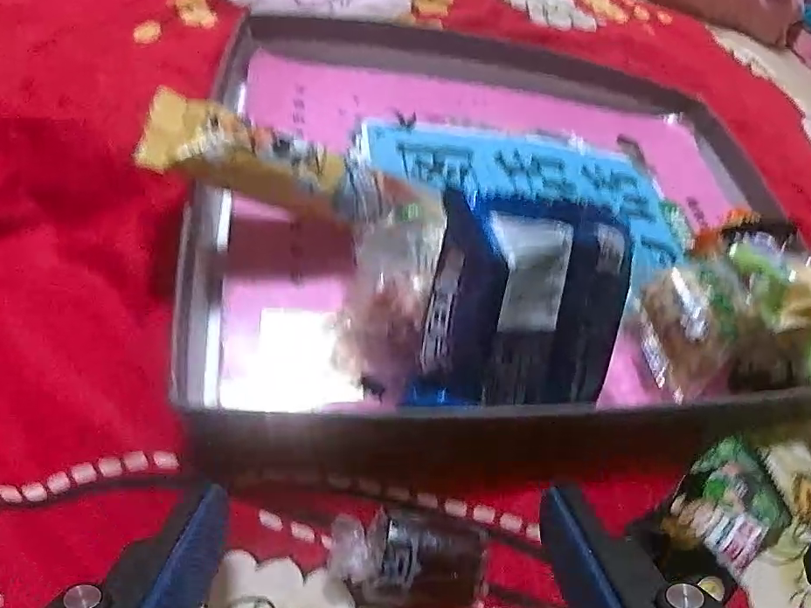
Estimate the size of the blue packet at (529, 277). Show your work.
Physical size ≈ 5.7 cm
Opposite edges: (507, 403), (544, 200)
Size in the image = √((544 − 507)² + (403 − 200)²) = 206 px
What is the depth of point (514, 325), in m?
0.137
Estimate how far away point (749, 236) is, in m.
0.210
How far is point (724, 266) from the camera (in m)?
0.197
